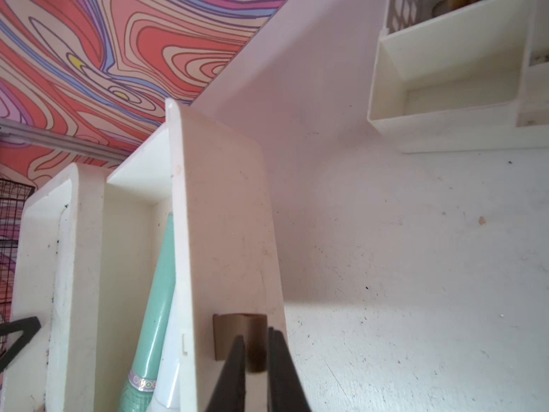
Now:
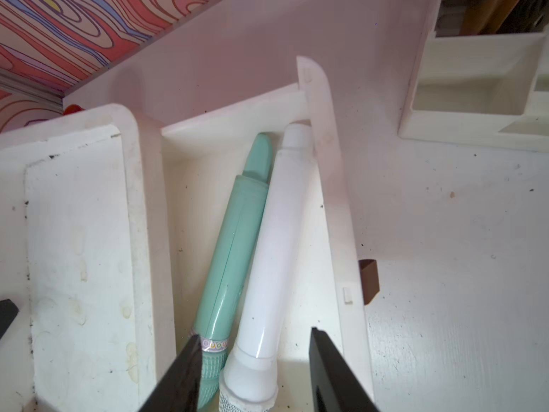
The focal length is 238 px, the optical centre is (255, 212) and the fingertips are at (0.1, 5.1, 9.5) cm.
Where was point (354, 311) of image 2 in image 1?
[188, 363]
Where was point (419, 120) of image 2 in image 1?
[392, 130]
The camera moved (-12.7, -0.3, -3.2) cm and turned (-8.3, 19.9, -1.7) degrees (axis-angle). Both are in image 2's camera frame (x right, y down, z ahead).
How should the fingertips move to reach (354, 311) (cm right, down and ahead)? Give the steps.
Match in image 1: (188, 363)
Lens distortion: small
Corrected for the turn = (188, 363) rotated by (8.3, -19.9, 1.7) degrees = (91, 336)
Parallax in x = 91 - 354 = -263 px
Pixels from centre = 91 - 255 = -164 px
Depth = (focal length * move right - pixels from centre * move ahead) / parallax = (238 * (-12.7) - (-164) * (-3.2)) / (-263) = (-3022.6 - 524.8) / (-263) = -3547.4 / (-263) = 13.5 cm
Right of the camera: about 5.6 cm
Down from the camera: about 5.3 cm
Offset = (right, down, depth) - fingertips = (5.6, 5.3, 13.5) - (0.1, 5.1, 9.5) = (5.5, 0.2, 4.0) cm
Would the fingertips close on that exact spot? no
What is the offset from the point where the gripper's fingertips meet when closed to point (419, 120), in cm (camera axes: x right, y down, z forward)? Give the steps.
Match in image 1: (392, 130)
Lens distortion: small
Corrected for the turn = (392, 130) rotated by (8.3, -19.9, 1.7) degrees = (304, 105)
Parallax in x = 304 - 419 = -115 px
Pixels from centre = 304 - 255 = 49 px
Depth = (focal length * move right - pixels from centre * move ahead) / parallax = (238 * (-12.7) - 49 * (-3.2)) / (-115) = (-3022.6 - (-156.8)) / (-115) = -2865.8 / (-115) = 24.9 cm
Right of the camera: about 17.2 cm
Down from the camera: about -9.0 cm
Offset = (right, down, depth) - fingertips = (17.2, -9.0, 24.9) - (0.1, 5.1, 9.5) = (17.1, -14.1, 15.4) cm
Would the fingertips close on that exact spot? no
